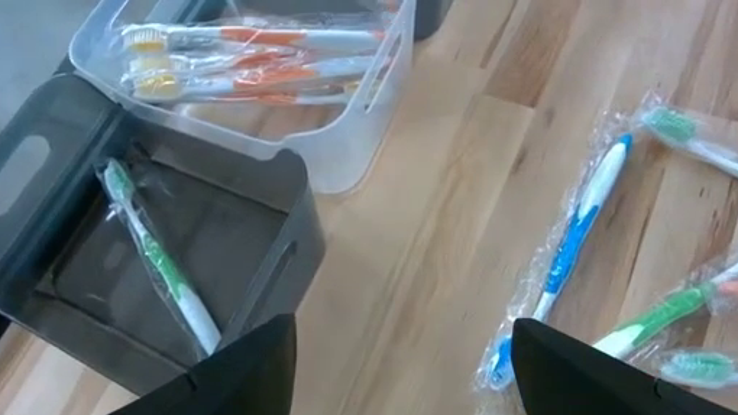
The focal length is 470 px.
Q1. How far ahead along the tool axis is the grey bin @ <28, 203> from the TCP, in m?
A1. The grey bin @ <28, 203>: 0.20m.

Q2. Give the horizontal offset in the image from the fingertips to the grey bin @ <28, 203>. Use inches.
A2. Estimate: 9in to the left.

